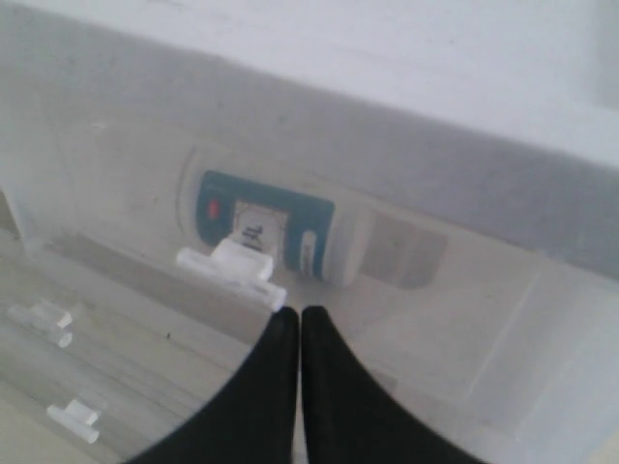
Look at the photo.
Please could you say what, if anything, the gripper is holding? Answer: The gripper doesn't appear to be holding anything.
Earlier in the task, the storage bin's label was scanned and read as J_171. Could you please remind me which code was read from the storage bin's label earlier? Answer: J_171
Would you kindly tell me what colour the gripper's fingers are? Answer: The gripper's fingers are black.
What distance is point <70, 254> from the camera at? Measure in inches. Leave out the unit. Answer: 6.5
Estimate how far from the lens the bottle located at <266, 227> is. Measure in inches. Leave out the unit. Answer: 4.6
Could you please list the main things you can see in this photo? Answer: Clear bin, labelled container, white clips, dark gripper
